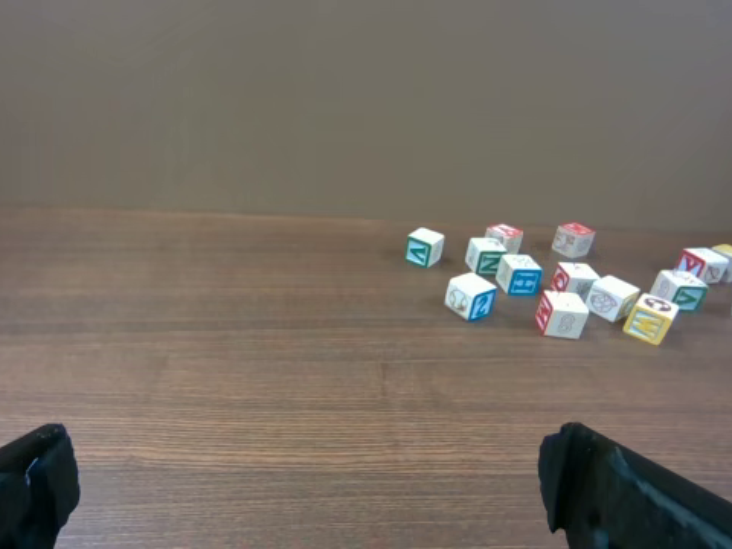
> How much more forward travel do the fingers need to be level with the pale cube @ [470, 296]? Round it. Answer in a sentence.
To be level with the pale cube @ [470, 296], the gripper must still advance 31 cm.
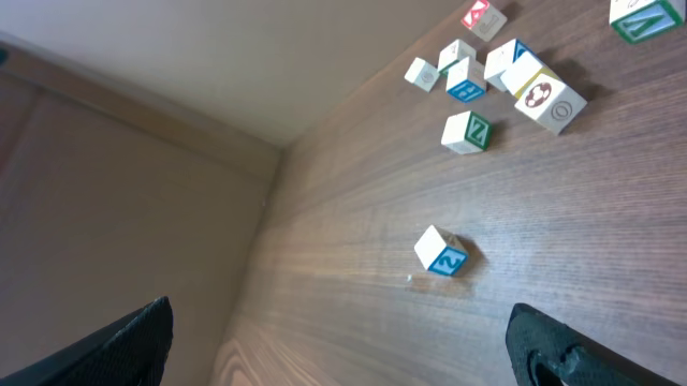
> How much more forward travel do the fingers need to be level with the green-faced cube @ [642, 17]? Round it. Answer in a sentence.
To be level with the green-faced cube @ [642, 17], the gripper must still advance 19 cm.
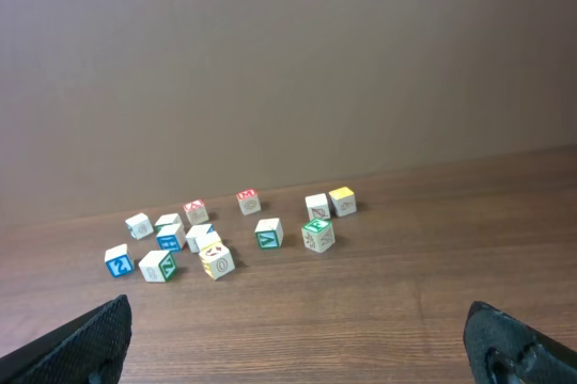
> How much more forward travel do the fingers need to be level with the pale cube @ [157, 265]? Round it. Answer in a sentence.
To be level with the pale cube @ [157, 265], the gripper must still advance 28 cm.
